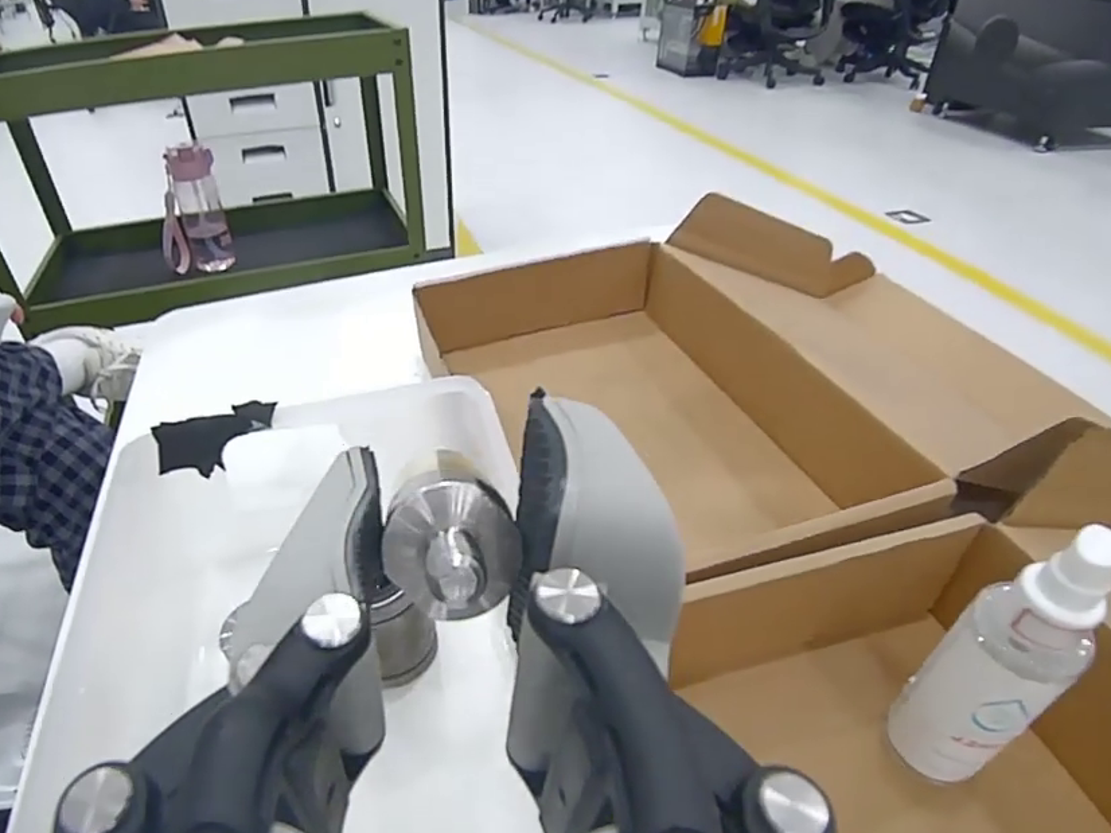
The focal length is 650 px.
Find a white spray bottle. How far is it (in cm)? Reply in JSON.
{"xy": [995, 665], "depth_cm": 21.1}
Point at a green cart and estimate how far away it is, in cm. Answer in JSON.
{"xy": [236, 71], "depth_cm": 84.4}
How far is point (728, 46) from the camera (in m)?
3.88
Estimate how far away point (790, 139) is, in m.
2.89
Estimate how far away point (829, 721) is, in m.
0.29
